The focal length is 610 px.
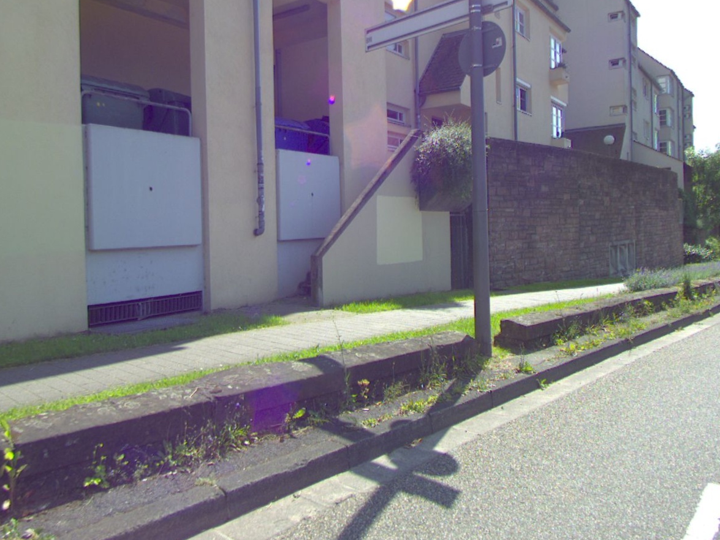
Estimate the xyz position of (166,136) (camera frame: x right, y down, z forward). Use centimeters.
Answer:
(-279, -184, 841)

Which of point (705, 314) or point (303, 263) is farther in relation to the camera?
point (705, 314)

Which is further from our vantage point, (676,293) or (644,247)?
(644,247)

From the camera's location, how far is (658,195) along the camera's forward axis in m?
26.2

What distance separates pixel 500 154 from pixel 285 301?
7.73 m

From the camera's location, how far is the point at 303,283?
11409 mm

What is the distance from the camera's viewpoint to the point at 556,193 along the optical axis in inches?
692

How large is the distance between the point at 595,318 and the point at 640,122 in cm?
3572

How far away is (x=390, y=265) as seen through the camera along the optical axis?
12204 millimetres

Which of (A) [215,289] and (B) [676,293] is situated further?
(B) [676,293]

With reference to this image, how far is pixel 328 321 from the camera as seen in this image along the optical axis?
8633 millimetres

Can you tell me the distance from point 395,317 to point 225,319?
2.50m

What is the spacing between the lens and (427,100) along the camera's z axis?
18.0 m

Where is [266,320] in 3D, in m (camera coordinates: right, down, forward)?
(-1.28, 0.67, 8.28)

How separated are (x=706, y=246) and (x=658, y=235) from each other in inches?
627

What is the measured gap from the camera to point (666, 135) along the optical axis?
181 feet

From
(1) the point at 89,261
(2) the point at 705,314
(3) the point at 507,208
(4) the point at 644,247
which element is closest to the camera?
(1) the point at 89,261

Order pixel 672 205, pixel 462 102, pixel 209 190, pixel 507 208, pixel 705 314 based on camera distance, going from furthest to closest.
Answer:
pixel 672 205 → pixel 462 102 → pixel 507 208 → pixel 705 314 → pixel 209 190

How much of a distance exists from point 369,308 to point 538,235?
8.34 m

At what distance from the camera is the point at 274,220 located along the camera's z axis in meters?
10.6

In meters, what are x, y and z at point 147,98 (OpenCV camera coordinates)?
(-3.49, -2.71, 9.48)

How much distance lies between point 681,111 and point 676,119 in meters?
2.21

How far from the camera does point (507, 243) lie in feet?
52.0
